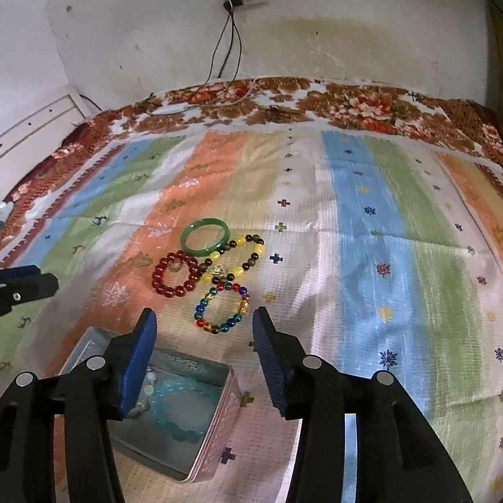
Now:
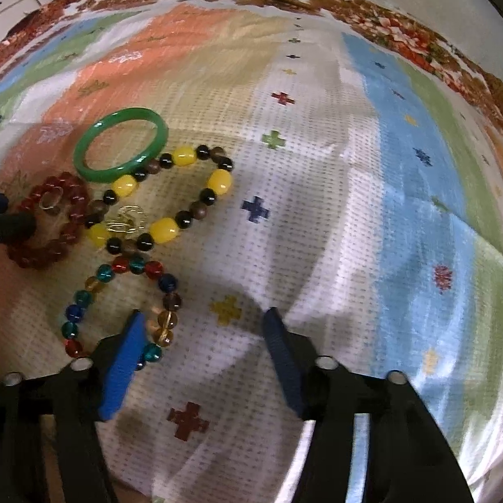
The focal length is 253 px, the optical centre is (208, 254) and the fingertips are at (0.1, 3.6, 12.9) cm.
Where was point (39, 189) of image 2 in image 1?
[164, 260]
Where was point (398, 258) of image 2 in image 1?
[351, 266]
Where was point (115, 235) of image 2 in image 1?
[215, 276]
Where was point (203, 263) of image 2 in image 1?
[256, 281]
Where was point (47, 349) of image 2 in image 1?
[184, 327]
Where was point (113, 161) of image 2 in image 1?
[204, 245]
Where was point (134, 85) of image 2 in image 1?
[202, 203]
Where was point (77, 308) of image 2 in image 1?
[201, 306]
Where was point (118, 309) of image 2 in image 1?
[220, 306]
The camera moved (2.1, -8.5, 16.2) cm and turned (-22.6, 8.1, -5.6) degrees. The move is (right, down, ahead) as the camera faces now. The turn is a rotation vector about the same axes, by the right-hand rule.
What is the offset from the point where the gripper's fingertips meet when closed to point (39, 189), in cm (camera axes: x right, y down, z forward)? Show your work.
Match in image 1: (164, 260)
Lens distortion: too large to triangulate
Estimated depth ≈ 15.2 cm
Right of the camera ≈ -12.5 cm
Down from the camera ≈ -4.8 cm
Offset = (right, down, depth) − fingertips = (-12.5, -4.8, 15.2) − (0.1, 3.6, 12.9) = (-12.6, -8.4, 2.3) cm
Between the fingers? no
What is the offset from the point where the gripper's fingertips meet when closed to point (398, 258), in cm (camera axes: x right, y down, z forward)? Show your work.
Match in image 1: (351, 266)
Lens distortion: too large to triangulate
Estimated depth ≈ 12.5 cm
Right of the camera ≈ 11.8 cm
Down from the camera ≈ 0.2 cm
Offset = (right, down, depth) − fingertips = (11.8, 0.2, 12.5) − (0.1, 3.6, 12.9) = (11.7, -3.4, -0.4) cm
Between the fingers? no
